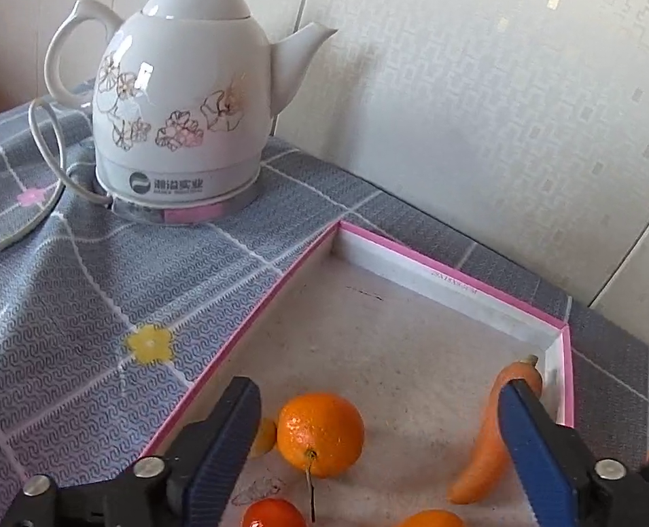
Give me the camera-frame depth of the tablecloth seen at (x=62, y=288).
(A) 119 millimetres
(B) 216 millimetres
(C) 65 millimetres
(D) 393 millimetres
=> (B) 216 millimetres
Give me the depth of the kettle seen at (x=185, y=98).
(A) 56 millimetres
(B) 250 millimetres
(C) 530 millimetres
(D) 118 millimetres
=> (B) 250 millimetres
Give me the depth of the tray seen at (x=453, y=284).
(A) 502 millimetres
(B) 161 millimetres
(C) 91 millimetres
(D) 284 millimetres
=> (D) 284 millimetres
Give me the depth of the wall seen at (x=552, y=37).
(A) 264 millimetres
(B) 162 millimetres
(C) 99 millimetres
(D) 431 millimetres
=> (A) 264 millimetres
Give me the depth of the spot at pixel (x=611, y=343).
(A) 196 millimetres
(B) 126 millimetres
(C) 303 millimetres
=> (C) 303 millimetres
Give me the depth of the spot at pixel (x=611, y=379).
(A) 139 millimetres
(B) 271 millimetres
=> (B) 271 millimetres
